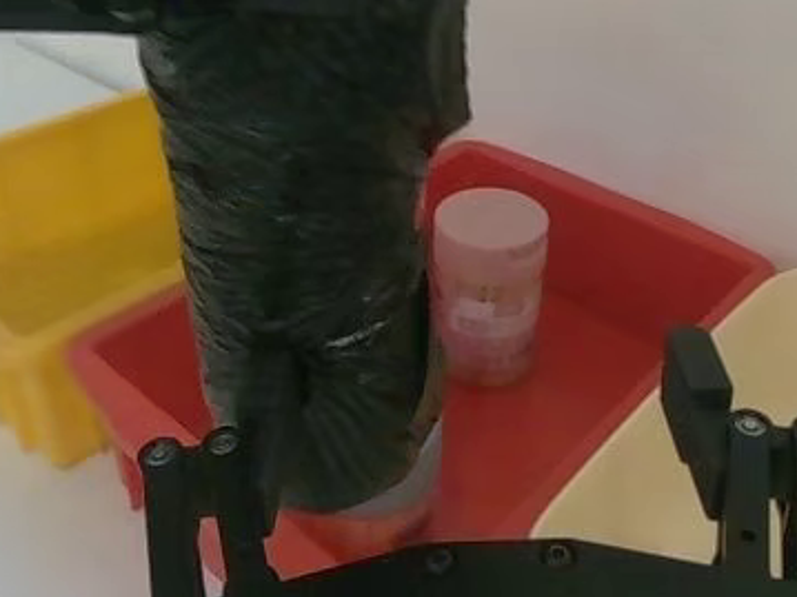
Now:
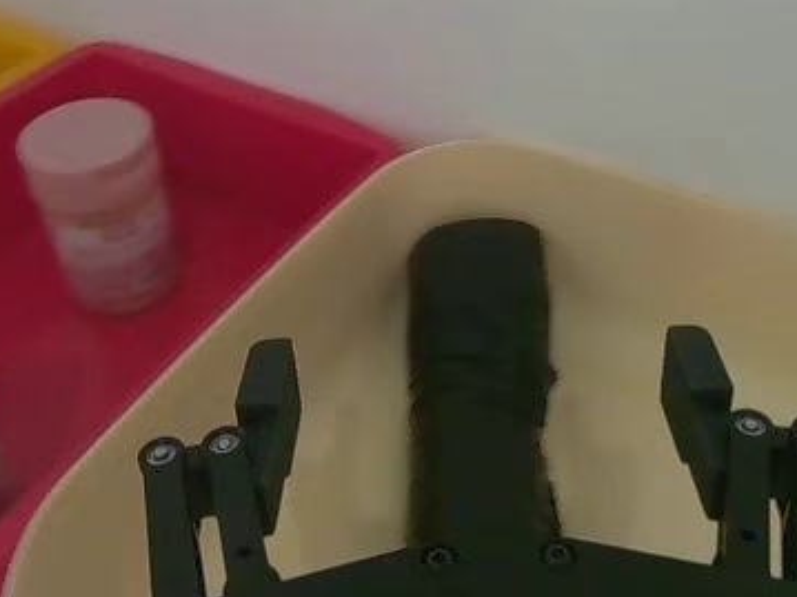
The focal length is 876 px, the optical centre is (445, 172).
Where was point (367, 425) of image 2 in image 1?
hidden
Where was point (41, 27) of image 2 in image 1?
hidden
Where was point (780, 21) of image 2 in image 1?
out of view
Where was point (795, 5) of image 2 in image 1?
out of view
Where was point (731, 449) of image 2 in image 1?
on the gripper
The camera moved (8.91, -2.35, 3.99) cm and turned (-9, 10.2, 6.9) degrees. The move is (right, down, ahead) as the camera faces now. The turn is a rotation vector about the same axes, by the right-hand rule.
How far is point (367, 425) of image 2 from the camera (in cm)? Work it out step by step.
Match in image 1: hidden, so can't triangulate
Depth by eye: about 32.9 cm
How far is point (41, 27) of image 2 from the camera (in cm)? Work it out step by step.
Match in image 1: hidden, so can't triangulate
Depth by eye: about 43.9 cm
